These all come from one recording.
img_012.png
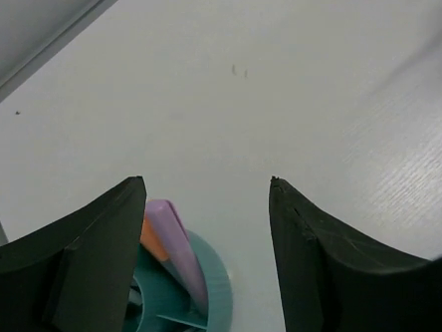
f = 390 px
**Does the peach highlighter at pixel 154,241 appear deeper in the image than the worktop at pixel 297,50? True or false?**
False

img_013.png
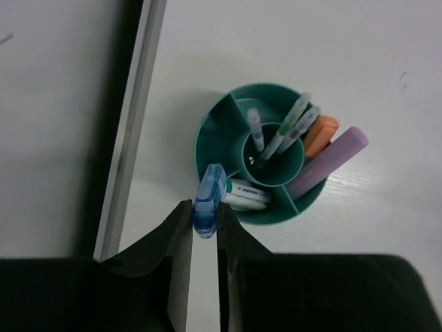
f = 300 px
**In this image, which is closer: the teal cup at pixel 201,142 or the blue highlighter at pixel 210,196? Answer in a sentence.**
Of the teal cup at pixel 201,142 and the blue highlighter at pixel 210,196, the one in front from the camera's view is the blue highlighter.

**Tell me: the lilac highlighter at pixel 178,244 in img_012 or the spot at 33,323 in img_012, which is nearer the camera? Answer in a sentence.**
Of the spot at 33,323 in img_012 and the lilac highlighter at pixel 178,244 in img_012, the one nearer the lens is the spot at 33,323 in img_012.

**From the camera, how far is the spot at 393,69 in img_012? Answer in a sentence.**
As far as I can tell, the spot at 393,69 in img_012 is 40.0 cm from the camera.

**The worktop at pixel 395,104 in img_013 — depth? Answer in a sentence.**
The distance from the camera to the worktop at pixel 395,104 in img_013 comes out to 43.0 cm.

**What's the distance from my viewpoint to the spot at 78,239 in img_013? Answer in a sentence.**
The picture puts the spot at 78,239 in img_013 at a depth of 39.0 cm.

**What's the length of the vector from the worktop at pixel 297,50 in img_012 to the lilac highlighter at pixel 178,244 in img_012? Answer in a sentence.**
From the worktop at pixel 297,50 in img_012 to the lilac highlighter at pixel 178,244 in img_012 it is 26.5 cm.

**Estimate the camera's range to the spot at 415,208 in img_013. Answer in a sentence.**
The estimated depth of the spot at 415,208 in img_013 from the camera is 44.0 cm.

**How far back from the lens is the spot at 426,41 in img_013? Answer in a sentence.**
The spot at 426,41 in img_013 appears at a camera distance of 43.4 cm.

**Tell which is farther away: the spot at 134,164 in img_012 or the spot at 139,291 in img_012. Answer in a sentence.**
Comparing the spot at 134,164 in img_012 with the spot at 139,291 in img_012, the object at greater depth is the spot at 134,164 in img_012.

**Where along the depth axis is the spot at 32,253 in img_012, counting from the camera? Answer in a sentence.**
The spot at 32,253 in img_012 sits 7.9 cm from the camera.

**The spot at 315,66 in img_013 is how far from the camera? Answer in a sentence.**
The camera is separated from the spot at 315,66 in img_013 by 41.0 cm.

